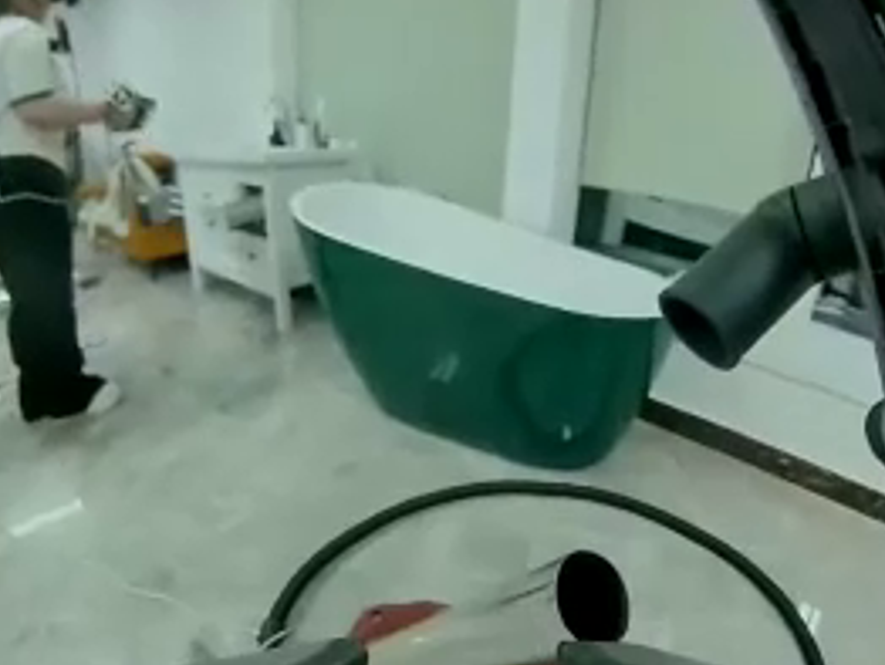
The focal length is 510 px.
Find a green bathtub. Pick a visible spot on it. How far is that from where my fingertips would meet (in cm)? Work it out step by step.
Where the fingertips would meet: pixel (502, 627), depth ≈ 11.0 cm
Green bathtub: pixel (477, 315), depth ≈ 126.0 cm
Ahead = object depth - fingertip depth = 126.0 - 11.0 = 115.0 cm
Right of the fingertips ≈ 1.9 cm
Down from the fingertips ≈ -24.7 cm
Total distance = √(ahead² + right² + down²) = √(115.0² + 1.9² + (-24.7)²) = 117.6 cm
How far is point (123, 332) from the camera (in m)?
2.148
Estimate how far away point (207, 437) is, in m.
1.493
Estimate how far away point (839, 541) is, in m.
1.214
